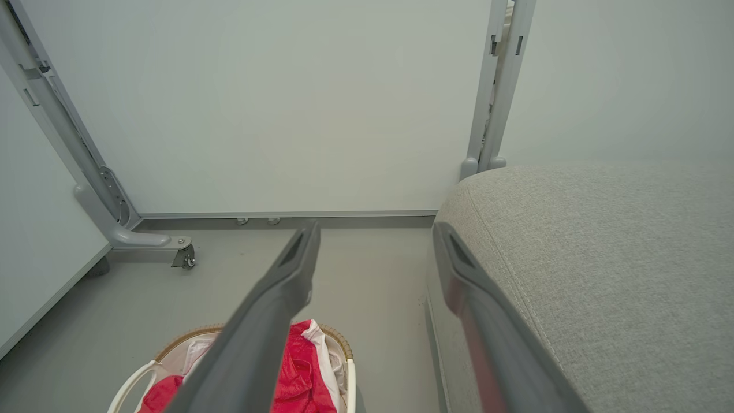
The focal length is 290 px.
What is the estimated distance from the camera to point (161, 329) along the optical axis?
0.609 meters

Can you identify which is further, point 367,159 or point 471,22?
point 367,159

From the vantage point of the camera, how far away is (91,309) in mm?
653

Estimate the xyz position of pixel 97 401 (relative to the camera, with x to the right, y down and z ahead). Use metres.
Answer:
(-0.500, 0.363, 0.488)

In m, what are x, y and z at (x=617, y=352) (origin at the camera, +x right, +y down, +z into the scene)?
(0.181, 0.106, 0.197)

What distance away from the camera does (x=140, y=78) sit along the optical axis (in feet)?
2.014

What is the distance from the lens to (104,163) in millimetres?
734

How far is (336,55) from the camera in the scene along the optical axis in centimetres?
59.0

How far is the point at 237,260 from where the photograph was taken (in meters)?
0.775

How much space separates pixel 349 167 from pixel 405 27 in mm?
336

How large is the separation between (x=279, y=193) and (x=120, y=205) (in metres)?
0.471

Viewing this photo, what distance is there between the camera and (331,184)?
764mm

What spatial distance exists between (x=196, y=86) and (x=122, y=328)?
57.1 cm

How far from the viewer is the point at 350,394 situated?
0.338 m

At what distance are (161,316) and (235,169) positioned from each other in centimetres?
39.0

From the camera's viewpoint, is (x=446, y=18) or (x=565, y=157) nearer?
(x=446, y=18)

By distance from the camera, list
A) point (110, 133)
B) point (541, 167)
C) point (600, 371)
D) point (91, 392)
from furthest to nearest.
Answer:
point (110, 133)
point (91, 392)
point (541, 167)
point (600, 371)

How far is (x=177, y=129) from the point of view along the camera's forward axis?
681 mm

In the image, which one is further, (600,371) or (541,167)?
(541,167)

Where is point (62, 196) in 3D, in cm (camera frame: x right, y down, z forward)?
(-68.4, -2.2, 59.8)

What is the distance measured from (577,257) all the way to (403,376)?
38.4cm

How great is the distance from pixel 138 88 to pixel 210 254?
450 mm

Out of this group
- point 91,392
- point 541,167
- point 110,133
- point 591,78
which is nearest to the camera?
point 541,167
